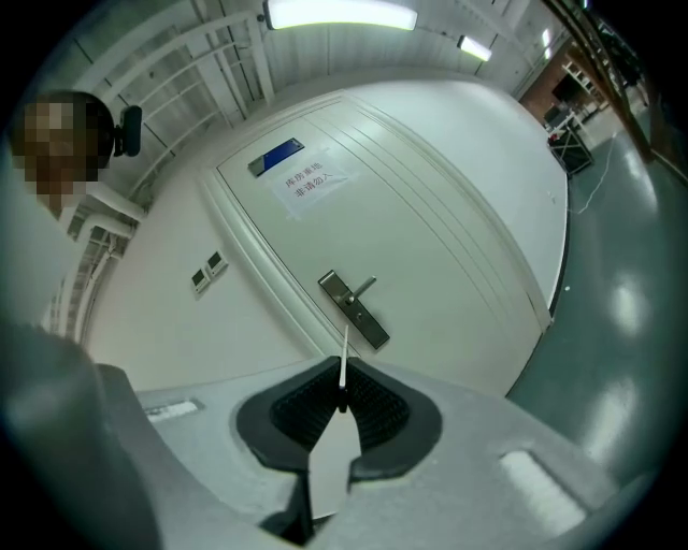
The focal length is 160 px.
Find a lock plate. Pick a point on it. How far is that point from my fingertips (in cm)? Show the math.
Where the fingertips would meet: pixel (335, 351), depth: about 10.7 cm
Lock plate: pixel (333, 285), depth: about 57.7 cm
Ahead = object depth - fingertip depth = 57.7 - 10.7 = 47.0 cm
Right of the fingertips: about -3.4 cm
Down from the fingertips: about -1.6 cm
Distance = sqrt(ahead^2 + right^2 + down^2) = sqrt(47.0^2 + (-3.4)^2 + (-1.6)^2) = 47.1 cm
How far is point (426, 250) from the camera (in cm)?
61.8
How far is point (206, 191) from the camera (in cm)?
60.8
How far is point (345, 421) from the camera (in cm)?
50.6
